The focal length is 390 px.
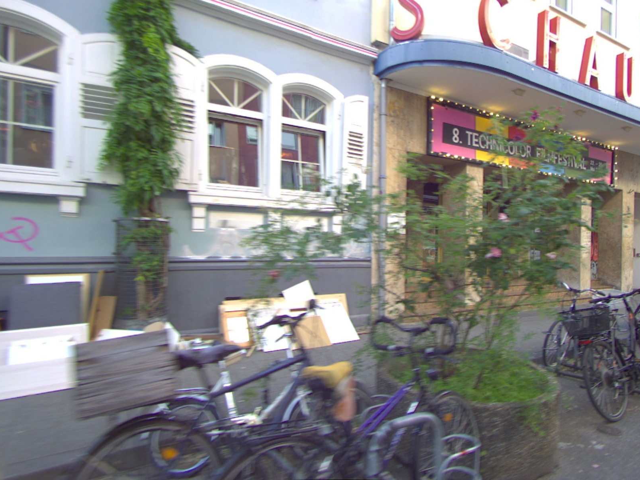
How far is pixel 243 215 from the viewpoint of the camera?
223 inches

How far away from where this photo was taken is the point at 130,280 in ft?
15.8

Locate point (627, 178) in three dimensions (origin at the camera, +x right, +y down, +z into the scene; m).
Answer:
(8.93, -1.71, 10.97)

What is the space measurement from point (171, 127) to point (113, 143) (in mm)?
681

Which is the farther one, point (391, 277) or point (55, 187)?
point (55, 187)

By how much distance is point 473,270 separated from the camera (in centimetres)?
277

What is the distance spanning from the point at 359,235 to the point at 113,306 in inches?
141

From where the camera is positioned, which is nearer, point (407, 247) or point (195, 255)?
point (407, 247)

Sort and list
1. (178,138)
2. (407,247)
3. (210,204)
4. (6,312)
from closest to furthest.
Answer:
1. (407,247)
2. (6,312)
3. (178,138)
4. (210,204)

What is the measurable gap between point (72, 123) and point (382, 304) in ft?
16.2

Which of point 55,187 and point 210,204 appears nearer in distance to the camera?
point 55,187

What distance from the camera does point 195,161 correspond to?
524 centimetres

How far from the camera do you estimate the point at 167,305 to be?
5.07m

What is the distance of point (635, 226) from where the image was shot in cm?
1285

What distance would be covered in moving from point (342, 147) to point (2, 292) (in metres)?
4.61

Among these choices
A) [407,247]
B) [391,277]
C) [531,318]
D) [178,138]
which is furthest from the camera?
[531,318]

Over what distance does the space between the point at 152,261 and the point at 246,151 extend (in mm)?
7401

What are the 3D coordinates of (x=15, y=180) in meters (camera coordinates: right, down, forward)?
(-3.22, -0.61, 4.36)

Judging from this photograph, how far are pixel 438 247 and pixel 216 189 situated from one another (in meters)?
3.78

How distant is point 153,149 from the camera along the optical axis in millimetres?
4758

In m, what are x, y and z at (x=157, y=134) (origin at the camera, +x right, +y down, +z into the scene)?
(-1.88, -1.18, 4.67)

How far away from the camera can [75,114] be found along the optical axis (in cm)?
468

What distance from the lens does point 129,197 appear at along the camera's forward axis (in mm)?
4709
